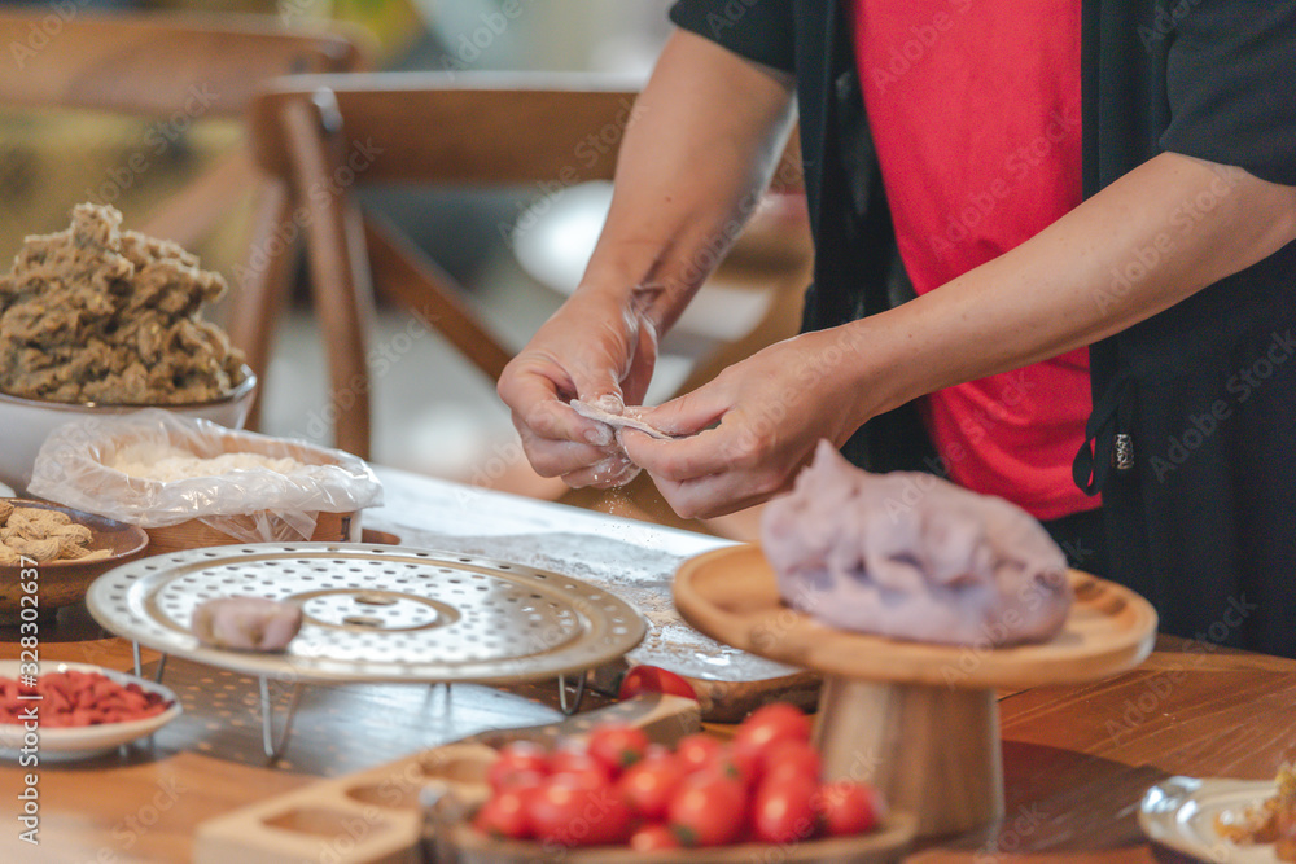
the wooden cake stand z-depth - 87 centimetres
front-most of the perforated metal steamer tray, the red tomato near (577, 814) - The red tomato
the wooden cake stand length estimate - 21 centimetres
the plastic bag distance to camera - 126 centimetres
the plastic bag longest dimension - 23 centimetres
range to the wooden plate near (828, 650) - 87 centimetres
